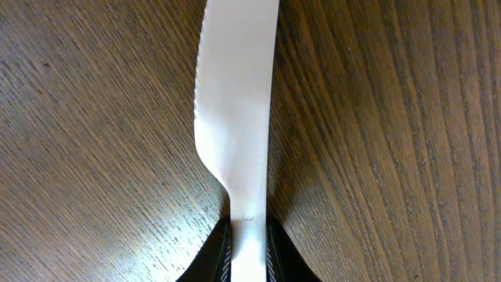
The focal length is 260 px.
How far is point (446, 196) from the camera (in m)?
0.091
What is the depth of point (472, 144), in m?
0.083
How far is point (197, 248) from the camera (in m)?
0.102
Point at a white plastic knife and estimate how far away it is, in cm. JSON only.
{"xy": [239, 26], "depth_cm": 6.8}
